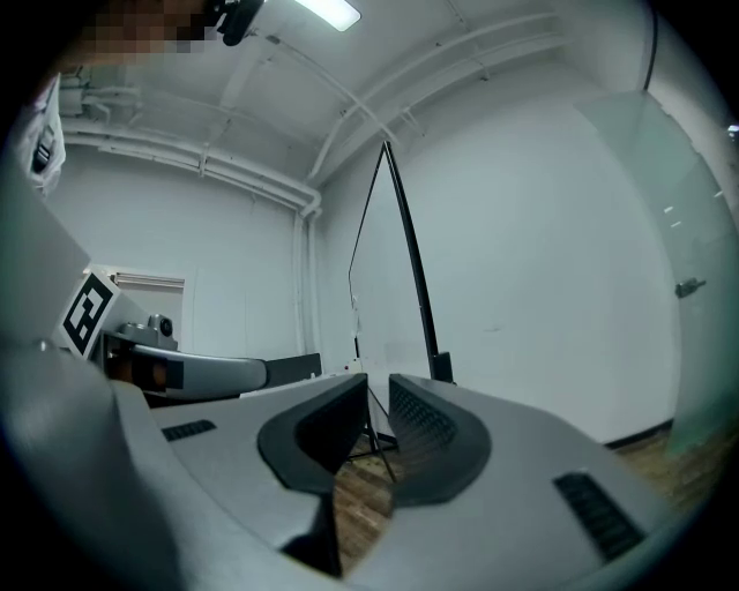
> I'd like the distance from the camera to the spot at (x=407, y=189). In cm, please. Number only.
142.3
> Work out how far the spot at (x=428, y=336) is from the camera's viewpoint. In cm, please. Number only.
28.6
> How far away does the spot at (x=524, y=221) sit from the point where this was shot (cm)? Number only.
83.0
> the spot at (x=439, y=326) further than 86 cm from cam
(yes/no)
Yes
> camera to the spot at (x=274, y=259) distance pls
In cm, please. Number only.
164.8
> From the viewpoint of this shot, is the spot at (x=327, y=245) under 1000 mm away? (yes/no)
No
